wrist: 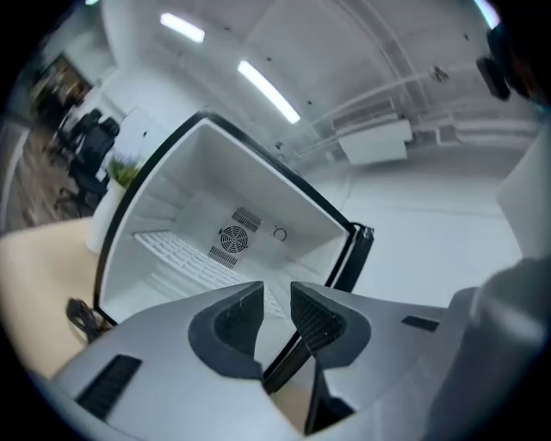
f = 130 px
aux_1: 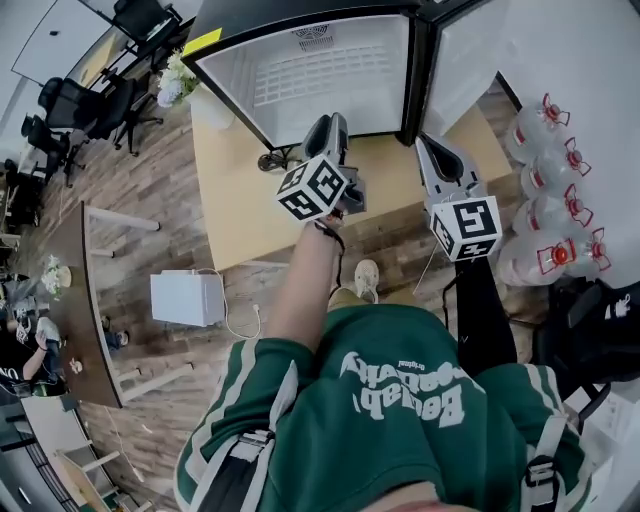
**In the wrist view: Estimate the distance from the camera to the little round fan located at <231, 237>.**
14.8 in.

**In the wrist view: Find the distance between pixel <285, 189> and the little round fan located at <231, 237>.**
9.0 in.

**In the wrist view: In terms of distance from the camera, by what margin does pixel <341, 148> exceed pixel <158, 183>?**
78.5 in.

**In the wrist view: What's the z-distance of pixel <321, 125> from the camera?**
79.1 in.

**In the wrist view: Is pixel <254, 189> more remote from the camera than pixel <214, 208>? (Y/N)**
N.

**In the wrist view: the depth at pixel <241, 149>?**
8.0 in.

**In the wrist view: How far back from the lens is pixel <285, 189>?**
9.7 in.

